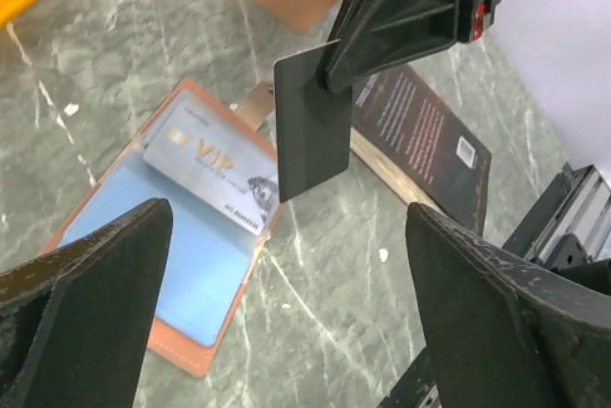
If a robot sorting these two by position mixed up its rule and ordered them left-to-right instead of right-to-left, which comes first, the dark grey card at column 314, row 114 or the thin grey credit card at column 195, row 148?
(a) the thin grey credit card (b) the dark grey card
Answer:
(a)
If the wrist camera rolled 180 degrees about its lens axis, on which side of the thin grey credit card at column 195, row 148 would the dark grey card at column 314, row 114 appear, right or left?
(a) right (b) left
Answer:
(b)
